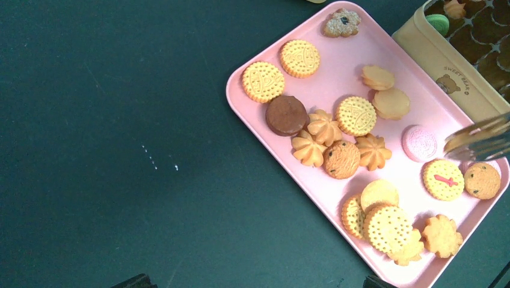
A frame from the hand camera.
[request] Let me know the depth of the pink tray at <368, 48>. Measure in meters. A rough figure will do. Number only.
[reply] 0.33
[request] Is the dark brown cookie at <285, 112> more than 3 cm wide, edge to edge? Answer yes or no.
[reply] Yes.
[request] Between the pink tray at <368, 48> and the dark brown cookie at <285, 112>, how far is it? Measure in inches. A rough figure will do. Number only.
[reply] 6
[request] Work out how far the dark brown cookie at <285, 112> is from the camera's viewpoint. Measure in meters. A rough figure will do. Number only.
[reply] 0.28
